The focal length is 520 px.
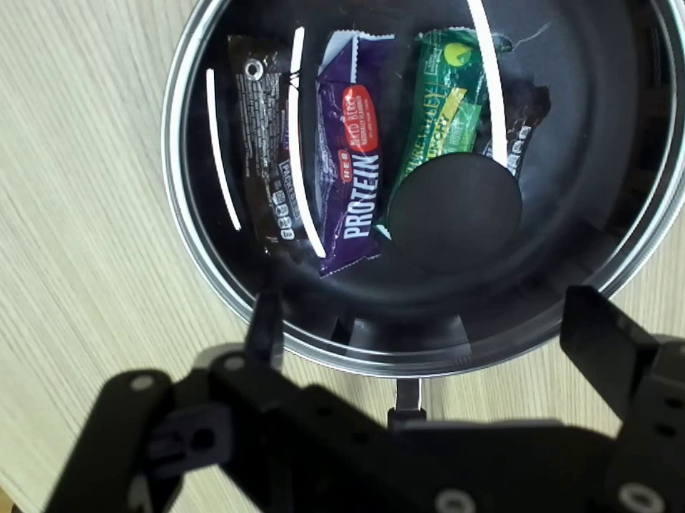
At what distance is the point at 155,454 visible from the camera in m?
0.102

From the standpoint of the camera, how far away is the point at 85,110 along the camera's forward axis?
1.039ft

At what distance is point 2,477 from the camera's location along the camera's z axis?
478 mm

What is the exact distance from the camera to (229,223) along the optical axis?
0.321 meters

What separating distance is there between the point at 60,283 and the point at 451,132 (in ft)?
0.971

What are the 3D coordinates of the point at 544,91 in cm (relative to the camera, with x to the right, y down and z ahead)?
(12.1, -9.9, 31.9)

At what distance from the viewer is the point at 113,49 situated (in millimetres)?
300

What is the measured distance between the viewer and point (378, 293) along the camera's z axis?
14.50 inches

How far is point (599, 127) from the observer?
0.329 metres

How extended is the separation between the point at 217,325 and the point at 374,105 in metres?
0.208

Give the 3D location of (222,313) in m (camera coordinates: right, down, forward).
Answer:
(-0.092, 0.044, 0.401)

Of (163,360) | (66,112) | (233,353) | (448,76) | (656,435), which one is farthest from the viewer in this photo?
(163,360)

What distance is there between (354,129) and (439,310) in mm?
140

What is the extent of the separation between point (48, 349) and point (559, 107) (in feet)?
1.345

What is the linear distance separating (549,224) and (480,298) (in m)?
0.067

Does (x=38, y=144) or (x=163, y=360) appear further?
(x=163, y=360)

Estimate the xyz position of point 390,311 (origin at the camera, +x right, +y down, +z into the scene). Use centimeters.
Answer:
(3.3, 3.8, 36.5)

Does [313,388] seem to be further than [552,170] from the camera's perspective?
No

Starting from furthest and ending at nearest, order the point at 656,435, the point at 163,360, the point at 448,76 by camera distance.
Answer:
the point at 163,360, the point at 448,76, the point at 656,435

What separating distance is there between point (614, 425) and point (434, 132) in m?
0.335

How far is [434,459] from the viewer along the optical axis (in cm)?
7.9

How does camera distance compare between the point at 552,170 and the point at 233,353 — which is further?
the point at 552,170

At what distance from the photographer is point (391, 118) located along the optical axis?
1.054 feet
